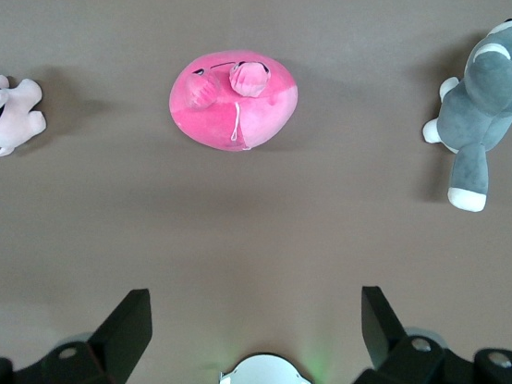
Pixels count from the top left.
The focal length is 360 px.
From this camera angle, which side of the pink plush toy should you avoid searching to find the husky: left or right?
left
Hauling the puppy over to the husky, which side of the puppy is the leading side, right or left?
right
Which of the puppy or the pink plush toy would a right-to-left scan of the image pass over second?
the puppy
